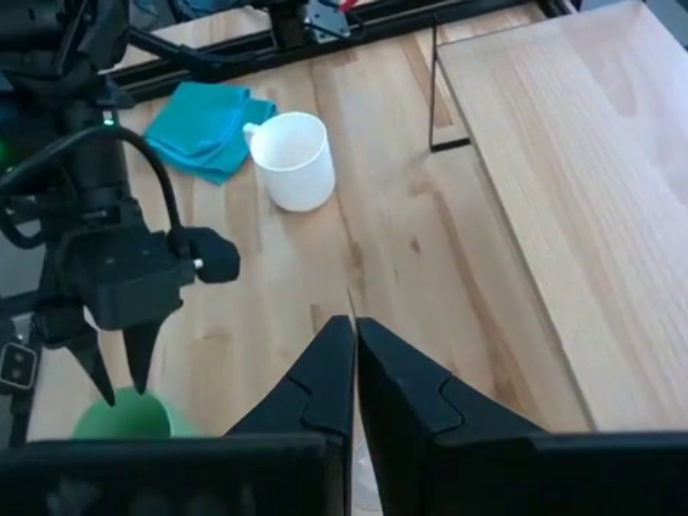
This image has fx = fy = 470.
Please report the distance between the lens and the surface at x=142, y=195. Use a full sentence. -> In this image, the depth of the surface at x=142, y=195 is roughly 61.7 centimetres.
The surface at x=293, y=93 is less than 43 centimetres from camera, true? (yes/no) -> no
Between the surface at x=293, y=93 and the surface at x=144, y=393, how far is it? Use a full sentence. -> The straight-line distance between the surface at x=144, y=393 and the surface at x=293, y=93 is 48.4 centimetres.
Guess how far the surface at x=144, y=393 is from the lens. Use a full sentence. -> The estimated depth of the surface at x=144, y=393 from the camera is 34.8 centimetres.
